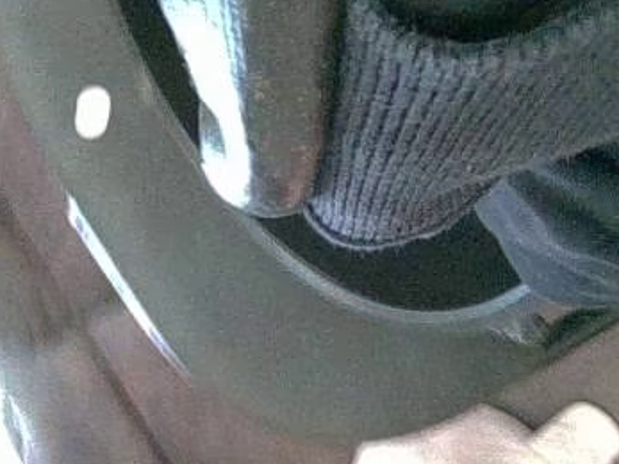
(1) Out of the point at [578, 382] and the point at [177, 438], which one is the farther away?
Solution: the point at [177, 438]
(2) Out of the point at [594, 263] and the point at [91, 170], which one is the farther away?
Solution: the point at [91, 170]
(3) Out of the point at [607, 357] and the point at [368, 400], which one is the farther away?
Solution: the point at [607, 357]
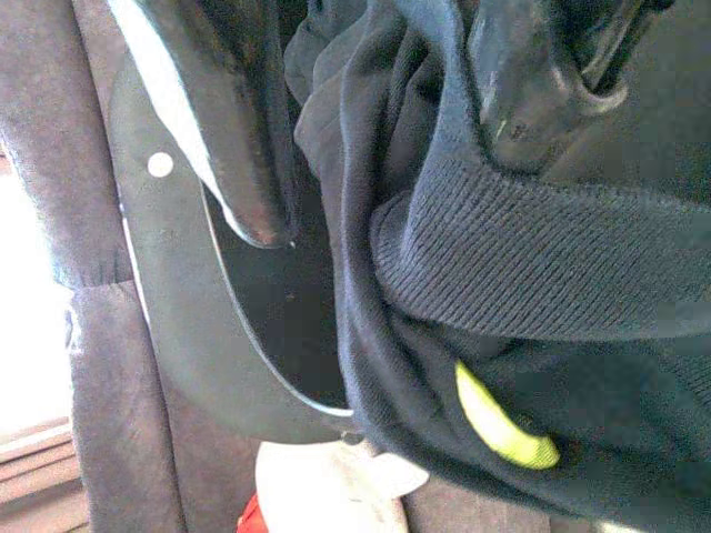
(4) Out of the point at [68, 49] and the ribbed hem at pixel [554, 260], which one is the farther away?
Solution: the point at [68, 49]
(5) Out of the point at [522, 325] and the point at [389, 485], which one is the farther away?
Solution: the point at [389, 485]
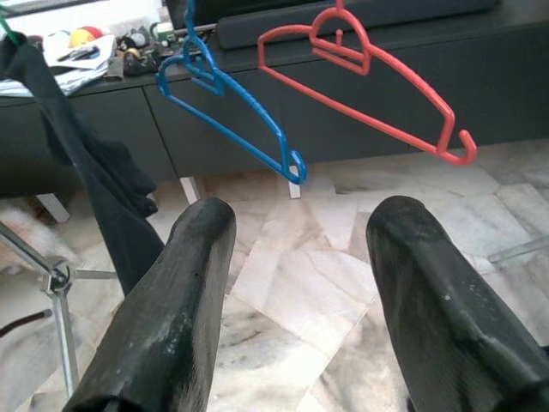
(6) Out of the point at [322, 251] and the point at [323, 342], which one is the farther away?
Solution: the point at [322, 251]
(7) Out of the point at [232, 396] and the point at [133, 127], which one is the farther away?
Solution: the point at [133, 127]
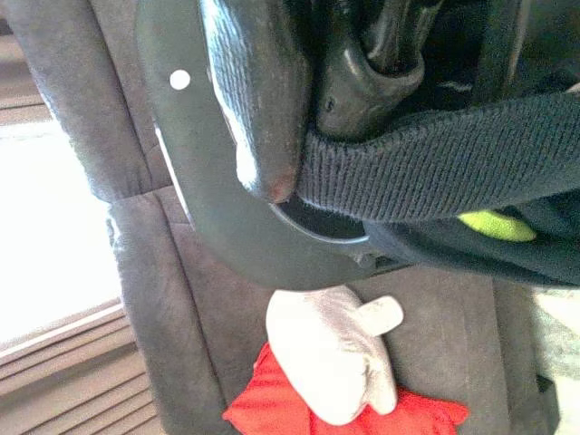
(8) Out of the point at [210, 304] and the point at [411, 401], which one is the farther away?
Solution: the point at [210, 304]
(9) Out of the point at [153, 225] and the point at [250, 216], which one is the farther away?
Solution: the point at [153, 225]
